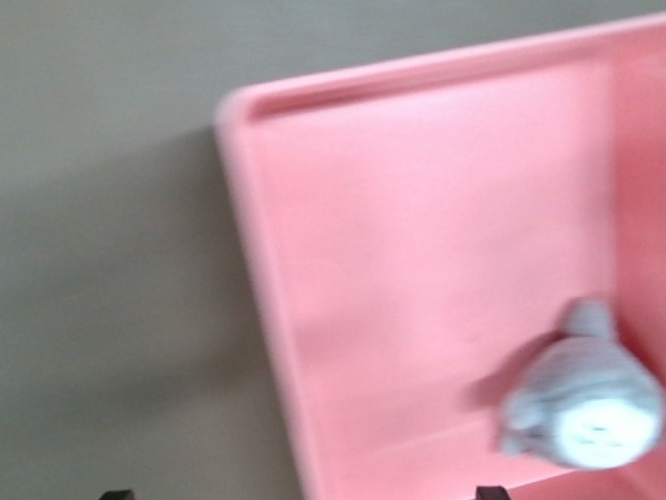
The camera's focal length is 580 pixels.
Prompt: Does the gap between the lens and the surface at (567, 60) exceed 20 centimeters? Write 1 for yes and 0 for no.
Response: 1

Prompt: What's the z-distance of the surface at (614, 135) from the camera in cm? Roughly is fine. Tell me briefly.
Response: 36 centimeters, roughly.

Prompt: How far back from the lens is the surface at (534, 242) in cm? Roughly is fine. Tell me briefly.
Response: Roughly 37 centimeters from the viewpoint.

